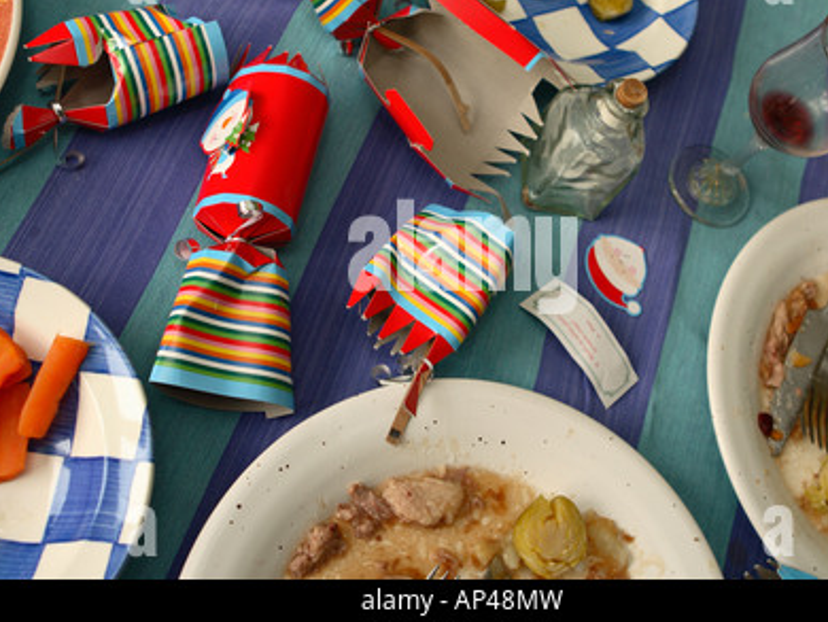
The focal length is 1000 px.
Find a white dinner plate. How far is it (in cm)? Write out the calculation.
Position in the image: (432, 444)
Edge pixels: (228, 491), (657, 474)
Size in pixels = sqrt((657 - 228)^2 + (491 - 474)^2) = 429 px
Real size: about 21.4 cm
Depth = focal length * real size / size in pixels = 1000 * 21.4 / 429 = 49.9 cm
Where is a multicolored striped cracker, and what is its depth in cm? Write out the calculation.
Position in the image: (134, 68)
Edge pixels: (9, 117), (221, 37)
Size in pixels = sqrt((221 - 9)^2 + (117 - 37)^2) = 227 px
Real size: about 12.0 cm
Depth = focal length * real size / size in pixels = 1000 * 12.0 / 227 = 52.9 cm
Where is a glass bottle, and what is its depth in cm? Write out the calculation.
Position in the image: (587, 149)
Edge pixels: (542, 211), (635, 79)
Size in pixels = sqrt((635 - 542)^2 + (211 - 79)^2) = 161 px
Real size: about 8.9 cm
Depth = focal length * real size / size in pixels = 1000 * 8.9 / 161 = 55.3 cm
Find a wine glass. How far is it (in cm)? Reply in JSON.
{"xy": [797, 109], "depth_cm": 55.0}
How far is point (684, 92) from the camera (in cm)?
65.7
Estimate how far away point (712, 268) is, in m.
0.607
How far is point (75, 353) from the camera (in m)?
0.474
